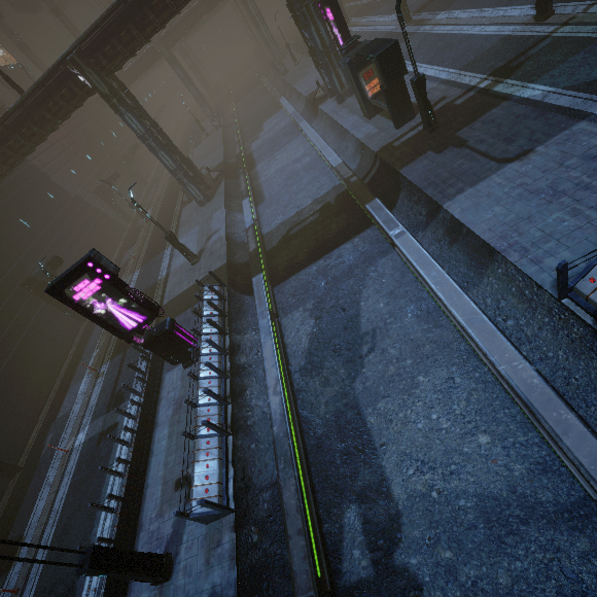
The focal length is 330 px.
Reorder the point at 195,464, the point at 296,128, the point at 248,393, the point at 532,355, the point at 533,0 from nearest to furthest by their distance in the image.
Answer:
1. the point at 532,355
2. the point at 195,464
3. the point at 248,393
4. the point at 533,0
5. the point at 296,128

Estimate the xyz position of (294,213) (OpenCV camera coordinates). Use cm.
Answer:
(-24, -526, 2069)

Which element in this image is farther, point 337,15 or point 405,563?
point 337,15

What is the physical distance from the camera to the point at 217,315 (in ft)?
50.0

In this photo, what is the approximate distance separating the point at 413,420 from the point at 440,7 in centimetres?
3236

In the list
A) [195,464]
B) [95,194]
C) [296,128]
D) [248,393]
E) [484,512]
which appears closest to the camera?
[484,512]

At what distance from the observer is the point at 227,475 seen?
9.88 metres

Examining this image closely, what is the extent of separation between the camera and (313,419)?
35.7 ft

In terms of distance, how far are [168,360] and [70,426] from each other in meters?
8.07

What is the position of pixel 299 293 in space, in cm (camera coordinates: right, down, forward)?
(2, -19, 1547)

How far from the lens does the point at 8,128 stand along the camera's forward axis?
71.2 feet

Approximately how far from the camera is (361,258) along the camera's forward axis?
576 inches

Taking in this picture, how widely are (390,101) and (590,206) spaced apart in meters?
11.2

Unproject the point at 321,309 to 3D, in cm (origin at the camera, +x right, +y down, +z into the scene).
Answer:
(98, 48, 1399)

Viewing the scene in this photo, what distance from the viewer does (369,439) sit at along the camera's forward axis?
950cm

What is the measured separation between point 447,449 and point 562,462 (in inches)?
89.9

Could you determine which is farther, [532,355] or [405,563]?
[532,355]

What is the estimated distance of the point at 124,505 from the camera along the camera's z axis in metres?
10.6

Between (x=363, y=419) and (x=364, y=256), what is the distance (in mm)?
7270

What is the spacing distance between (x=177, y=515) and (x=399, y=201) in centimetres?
1449

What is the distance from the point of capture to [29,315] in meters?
22.6

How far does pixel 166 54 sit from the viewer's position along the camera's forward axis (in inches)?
1993

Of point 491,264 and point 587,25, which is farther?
point 587,25
